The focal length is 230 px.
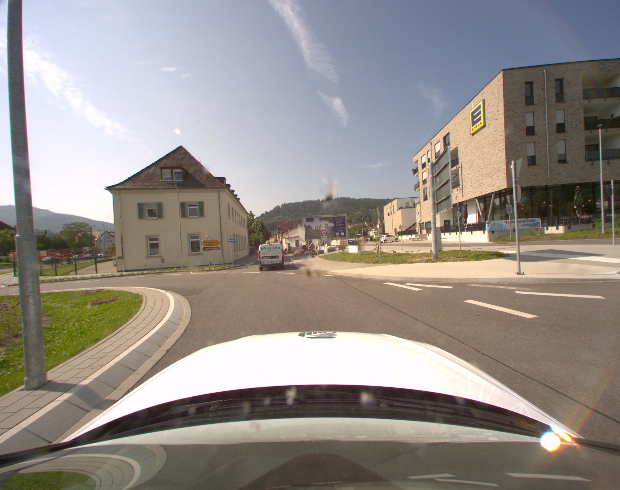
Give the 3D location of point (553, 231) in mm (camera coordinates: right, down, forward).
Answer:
(22017, -1054, 21318)

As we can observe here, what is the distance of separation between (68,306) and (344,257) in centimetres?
1473

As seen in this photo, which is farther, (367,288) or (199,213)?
(199,213)

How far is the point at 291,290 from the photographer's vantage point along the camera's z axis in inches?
305

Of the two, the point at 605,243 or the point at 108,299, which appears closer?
the point at 108,299

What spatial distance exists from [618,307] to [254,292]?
27.7 feet

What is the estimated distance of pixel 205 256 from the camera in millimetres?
25910

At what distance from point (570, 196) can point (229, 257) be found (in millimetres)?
40651

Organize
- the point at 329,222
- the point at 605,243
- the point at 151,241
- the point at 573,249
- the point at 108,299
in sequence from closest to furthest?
1. the point at 108,299
2. the point at 573,249
3. the point at 605,243
4. the point at 151,241
5. the point at 329,222

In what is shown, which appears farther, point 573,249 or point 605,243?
point 605,243

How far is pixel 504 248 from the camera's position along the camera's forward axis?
578 inches

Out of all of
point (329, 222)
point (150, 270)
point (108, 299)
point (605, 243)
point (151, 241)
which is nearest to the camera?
point (108, 299)

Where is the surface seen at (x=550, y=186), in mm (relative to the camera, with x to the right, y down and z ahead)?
(26103, -6220, 25695)

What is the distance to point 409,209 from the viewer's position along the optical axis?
59.1m

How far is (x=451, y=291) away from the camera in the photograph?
21.4 ft

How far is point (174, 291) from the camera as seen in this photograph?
843 cm

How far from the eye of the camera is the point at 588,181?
23.7 m

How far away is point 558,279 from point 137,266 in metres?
31.7

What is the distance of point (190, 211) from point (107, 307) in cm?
2714

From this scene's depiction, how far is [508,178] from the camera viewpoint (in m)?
24.1

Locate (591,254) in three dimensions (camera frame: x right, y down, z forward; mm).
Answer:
(12133, 476, 10150)

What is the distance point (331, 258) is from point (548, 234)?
19284 mm

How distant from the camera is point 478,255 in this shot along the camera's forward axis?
12846mm
